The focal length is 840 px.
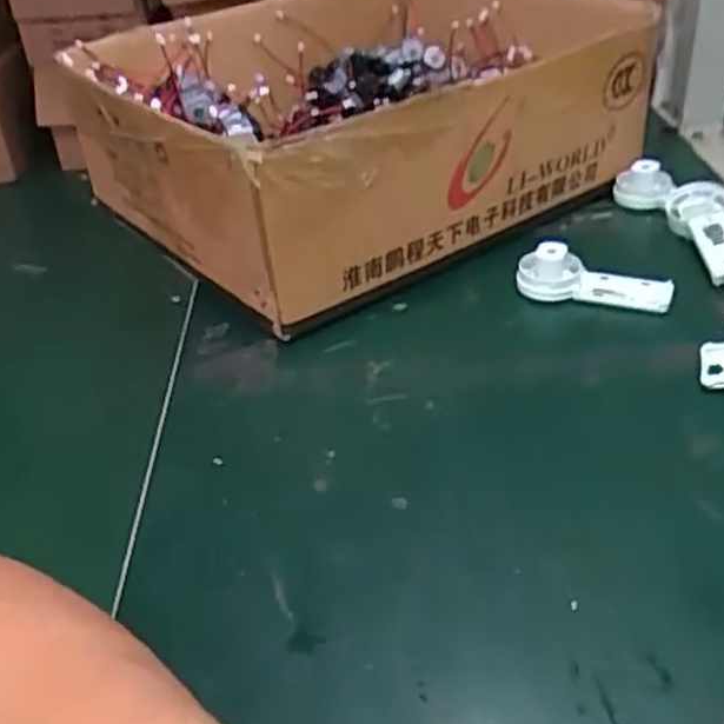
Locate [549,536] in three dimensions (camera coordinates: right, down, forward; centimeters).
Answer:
(8.3, 7.7, 37.0)

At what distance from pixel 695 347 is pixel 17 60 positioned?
8.568 feet

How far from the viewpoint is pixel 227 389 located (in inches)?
18.86

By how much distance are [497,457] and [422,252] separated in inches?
7.00

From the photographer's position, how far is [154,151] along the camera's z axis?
526 mm

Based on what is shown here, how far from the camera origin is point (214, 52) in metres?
0.748

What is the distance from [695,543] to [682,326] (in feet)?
0.568

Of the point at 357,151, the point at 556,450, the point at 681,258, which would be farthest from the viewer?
the point at 681,258

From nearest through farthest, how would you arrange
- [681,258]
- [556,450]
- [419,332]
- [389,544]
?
[389,544] → [556,450] → [419,332] → [681,258]

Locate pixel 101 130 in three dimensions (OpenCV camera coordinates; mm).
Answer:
(-181, -161, 586)

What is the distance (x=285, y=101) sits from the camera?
71.7 cm

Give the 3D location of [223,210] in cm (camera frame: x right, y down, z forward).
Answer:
(-8.1, -8.8, 49.0)

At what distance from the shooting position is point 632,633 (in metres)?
0.325

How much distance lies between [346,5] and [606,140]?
315mm

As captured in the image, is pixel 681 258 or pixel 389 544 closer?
pixel 389 544

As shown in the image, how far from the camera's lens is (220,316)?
553 millimetres

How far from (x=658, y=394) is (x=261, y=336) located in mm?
236

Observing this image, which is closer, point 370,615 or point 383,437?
point 370,615

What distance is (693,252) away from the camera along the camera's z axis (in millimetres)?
582

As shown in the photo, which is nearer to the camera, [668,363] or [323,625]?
[323,625]

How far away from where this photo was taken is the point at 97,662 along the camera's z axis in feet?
0.800

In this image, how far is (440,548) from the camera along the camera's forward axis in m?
0.373

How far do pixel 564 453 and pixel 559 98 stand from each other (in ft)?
0.902
